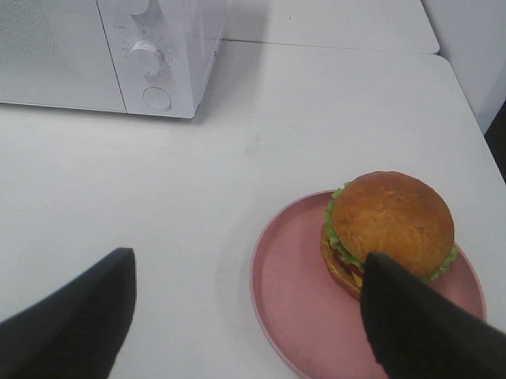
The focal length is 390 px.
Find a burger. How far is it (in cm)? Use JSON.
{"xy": [387, 225], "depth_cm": 31.7}
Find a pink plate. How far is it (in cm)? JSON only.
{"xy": [296, 317], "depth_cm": 35.9}
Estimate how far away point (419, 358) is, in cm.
9.2
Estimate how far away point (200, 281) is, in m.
0.387
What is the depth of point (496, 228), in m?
0.437
